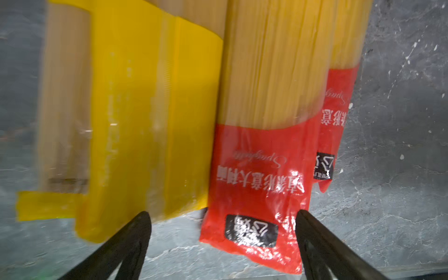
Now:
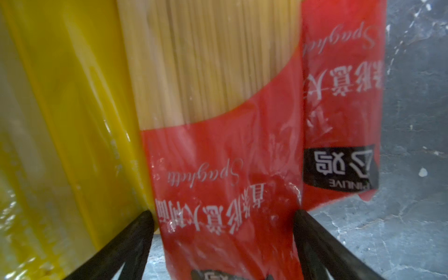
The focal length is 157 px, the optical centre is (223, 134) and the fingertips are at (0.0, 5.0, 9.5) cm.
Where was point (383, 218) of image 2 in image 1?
[381, 185]
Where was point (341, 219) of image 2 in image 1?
[359, 185]
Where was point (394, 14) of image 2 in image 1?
[393, 64]
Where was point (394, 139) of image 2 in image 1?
[389, 136]
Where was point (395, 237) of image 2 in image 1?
[386, 197]
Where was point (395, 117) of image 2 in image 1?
[390, 123]
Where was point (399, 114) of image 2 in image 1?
[392, 122]
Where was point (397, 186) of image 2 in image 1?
[389, 165]
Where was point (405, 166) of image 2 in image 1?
[393, 153]
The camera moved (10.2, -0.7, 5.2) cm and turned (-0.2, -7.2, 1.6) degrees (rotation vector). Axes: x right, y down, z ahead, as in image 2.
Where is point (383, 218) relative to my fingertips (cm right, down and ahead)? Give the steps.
Same point in image 1: (381, 185)
Lens distortion: small
With the camera's turn undone = (381, 185) rotated by (0.2, 7.2, -1.6) degrees = (428, 187)
Disparity in x = 428 - 383 = 45 px
Pixels from centre = 428 - 223 = 205 px
Depth = (focal length × move right - pixels from centre × move ahead) / disparity = (157 × 10.2 - 205 × 5.2) / 45 = (1601.4 - 1066) / 45 = 535.4 / 45 = 11.9 cm
Right of the camera ≈ 12.1 cm
Down from the camera ≈ 6.1 cm
Offset = (right, down, depth) - fingertips = (12.1, 6.1, 11.9) - (0.0, 5.0, 9.5) = (12.1, 1.1, 2.4) cm
Would the fingertips close on that exact spot? no
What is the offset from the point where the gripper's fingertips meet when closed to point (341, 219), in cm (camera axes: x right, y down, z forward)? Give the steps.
Same point in image 1: (359, 185)
Lens distortion: small
With the camera's turn undone = (359, 185) rotated by (0.2, 7.2, -1.6) degrees = (399, 186)
Disparity in x = 399 - 341 = 58 px
Pixels from centre = 399 - 223 = 176 px
Depth = (focal length × move right - pixels from centre × move ahead) / disparity = (157 × 10.2 - 176 × 5.2) / 58 = (1601.4 - 915.2) / 58 = 686.2 / 58 = 11.8 cm
Right of the camera ≈ 8.9 cm
Down from the camera ≈ 6.0 cm
Offset = (right, down, depth) - fingertips = (8.9, 6.0, 11.8) - (0.0, 5.0, 9.5) = (8.9, 1.0, 2.3) cm
Would the fingertips close on that exact spot? no
